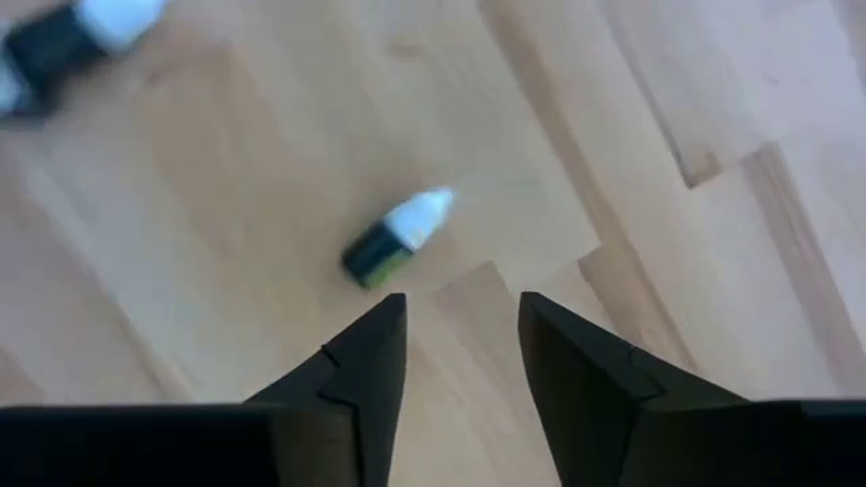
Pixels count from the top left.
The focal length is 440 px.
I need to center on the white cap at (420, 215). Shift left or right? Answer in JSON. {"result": "left"}
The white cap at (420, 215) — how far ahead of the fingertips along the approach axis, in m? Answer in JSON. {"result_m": 0.064}
